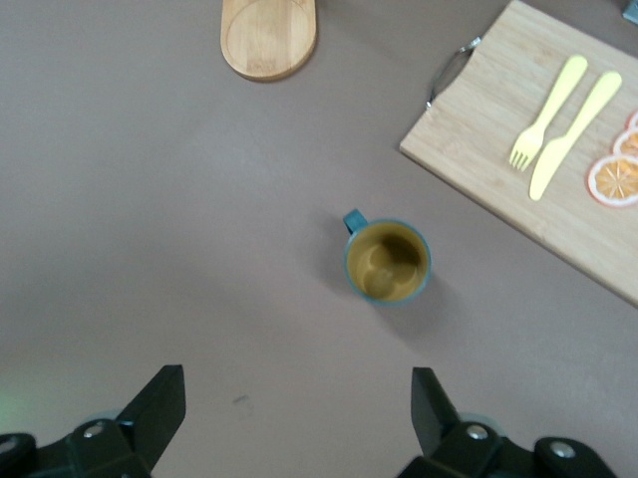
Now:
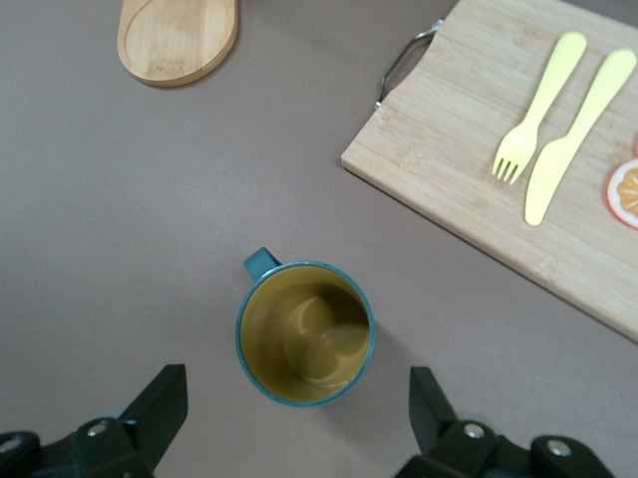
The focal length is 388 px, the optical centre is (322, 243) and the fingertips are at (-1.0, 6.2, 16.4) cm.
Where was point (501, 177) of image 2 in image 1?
[515, 165]
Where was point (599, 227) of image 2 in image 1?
[580, 202]
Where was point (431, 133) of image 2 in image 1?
[467, 130]
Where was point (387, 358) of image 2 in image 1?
[428, 288]
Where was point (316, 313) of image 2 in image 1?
[379, 255]
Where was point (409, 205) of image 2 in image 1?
[448, 182]
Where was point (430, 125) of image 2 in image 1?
[466, 124]
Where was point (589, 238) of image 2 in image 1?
[572, 210]
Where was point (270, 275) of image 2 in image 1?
[363, 228]
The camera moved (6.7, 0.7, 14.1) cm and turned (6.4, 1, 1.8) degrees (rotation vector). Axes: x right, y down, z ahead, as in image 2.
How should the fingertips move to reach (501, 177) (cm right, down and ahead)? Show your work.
Same point in image 1: (515, 165)
Lens distortion: small
With the camera's turn undone = (515, 165) rotated by (-6.4, -1, -1.8) degrees = (502, 204)
Shift in y = 204 - 177 = 27 px
Pixels from centre = 204 - 243 = -39 px
Depth = (focal length × move down - pixels from centre × move ahead) / shift = (388 × 0.7 - (-39) × 14.1) / 27 = (271.6 - (-549.9)) / 27 = 821.5 / 27 = 30.4 cm
Right of the camera ≈ 14.2 cm
Down from the camera ≈ -5.2 cm
Offset = (right, down, depth) - fingertips = (14.2, -5.2, 30.4) - (-1.0, 6.2, 16.4) = (15.2, -11.4, 14.0) cm
Would the fingertips close on that exact spot? no
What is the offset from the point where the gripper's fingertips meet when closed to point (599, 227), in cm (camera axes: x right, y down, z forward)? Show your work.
Same point in image 1: (580, 202)
Lens distortion: small
With the camera's turn undone = (580, 202) rotated by (-6.4, -1, -1.8) degrees = (568, 238)
Shift in x = 568 - 599 = -31 px
Pixels from centre = 568 - 322 = 246 px
Depth = (focal length × move right - pixels from centre × move ahead) / shift = (388 × 6.7 - 246 × 14.1) / (-31) = (2599.6 - 3468.6) / (-31) = -869 / (-31) = 28.0 cm
Right of the camera ≈ 20.3 cm
Down from the camera ≈ -1.2 cm
Offset = (right, down, depth) - fingertips = (20.3, -1.2, 28.0) - (-1.0, 6.2, 16.4) = (21.3, -7.4, 11.6) cm
Would the fingertips close on that exact spot? no
